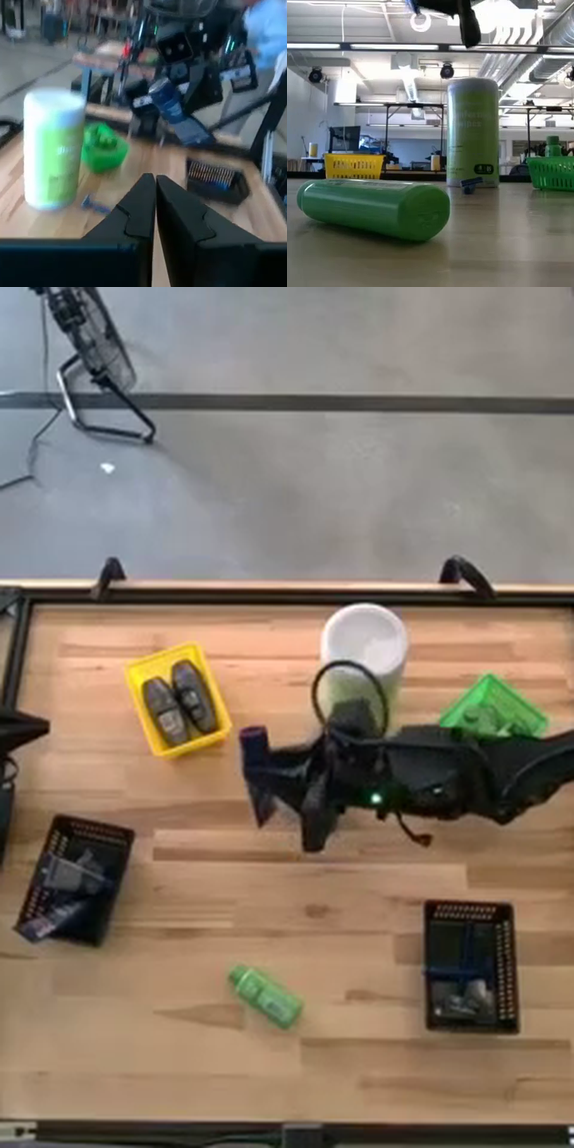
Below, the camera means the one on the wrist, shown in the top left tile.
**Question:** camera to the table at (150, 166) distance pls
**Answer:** 28.7 inches

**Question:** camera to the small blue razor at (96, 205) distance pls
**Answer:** 21.4 inches

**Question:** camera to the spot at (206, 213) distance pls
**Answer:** 2.8 inches

